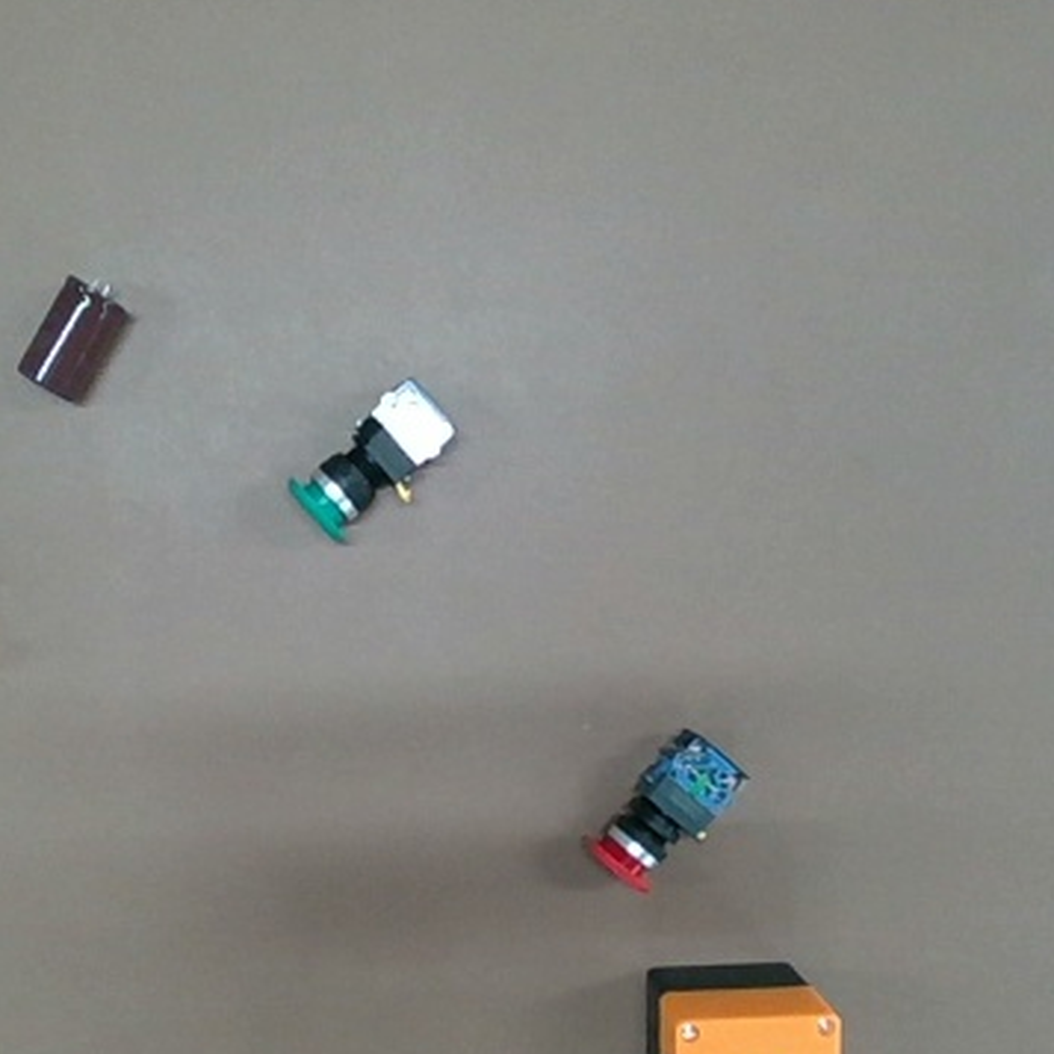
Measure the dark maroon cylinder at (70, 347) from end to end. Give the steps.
True span ~ 5.3 cm
Opposite edges: (48, 387), (104, 287)
Apparent span = sqrt((104 - 48)**2 + (387 - 287)**2) = 115 px
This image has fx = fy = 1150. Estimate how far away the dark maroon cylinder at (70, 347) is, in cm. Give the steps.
Distance from the camera = focal length * true span / apparent span = 1150 * 5.3 / 115 = 53.0 cm
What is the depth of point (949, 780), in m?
0.57
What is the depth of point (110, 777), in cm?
57.9
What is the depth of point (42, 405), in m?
0.55
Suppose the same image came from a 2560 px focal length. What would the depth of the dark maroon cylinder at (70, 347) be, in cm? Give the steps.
Distance from the camera = focal length * true span / apparent span = 2560 * 5.3 / 115 = 118.0 cm
